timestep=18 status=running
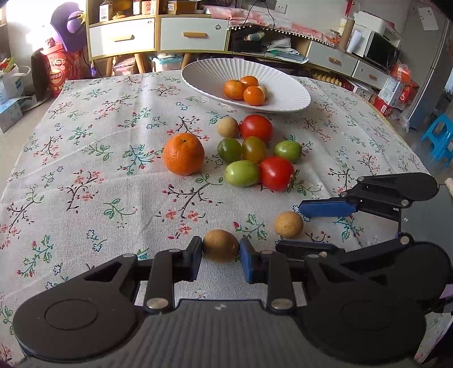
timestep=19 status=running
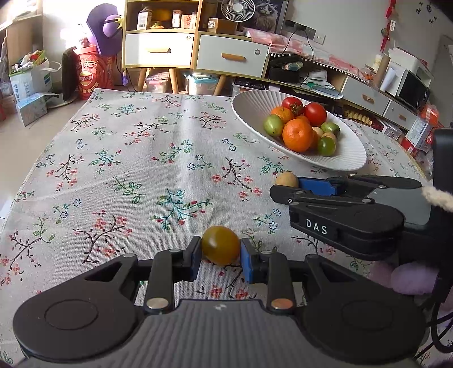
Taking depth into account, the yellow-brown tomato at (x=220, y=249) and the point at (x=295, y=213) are 5.9 centimetres apart.
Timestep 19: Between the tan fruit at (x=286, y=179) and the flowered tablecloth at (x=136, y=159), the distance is 16.1 centimetres.
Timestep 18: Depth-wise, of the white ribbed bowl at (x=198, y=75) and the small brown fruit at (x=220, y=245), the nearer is the small brown fruit.
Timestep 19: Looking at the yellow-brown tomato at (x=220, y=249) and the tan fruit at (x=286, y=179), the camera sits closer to the yellow-brown tomato.
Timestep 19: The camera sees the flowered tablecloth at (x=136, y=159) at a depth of 21.8 centimetres.
